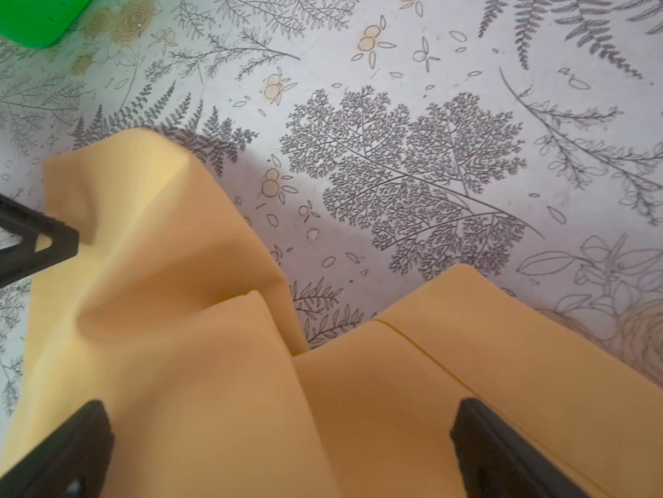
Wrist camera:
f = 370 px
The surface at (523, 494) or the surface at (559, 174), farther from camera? In terms of distance to the camera, between the surface at (523, 494) and the surface at (559, 174) the larger belongs to the surface at (559, 174).
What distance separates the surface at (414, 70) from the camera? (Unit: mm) Relative to the camera, the surface at (414, 70) sits at a depth of 201 mm.
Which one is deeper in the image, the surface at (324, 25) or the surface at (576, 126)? Of the surface at (576, 126) and the surface at (324, 25), the more distant from the viewpoint is the surface at (324, 25).
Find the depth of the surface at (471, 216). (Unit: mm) The depth of the surface at (471, 216) is 180 mm.
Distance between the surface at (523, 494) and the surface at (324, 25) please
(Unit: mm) The actual distance between the surface at (523, 494) and the surface at (324, 25) is close to 228 mm.
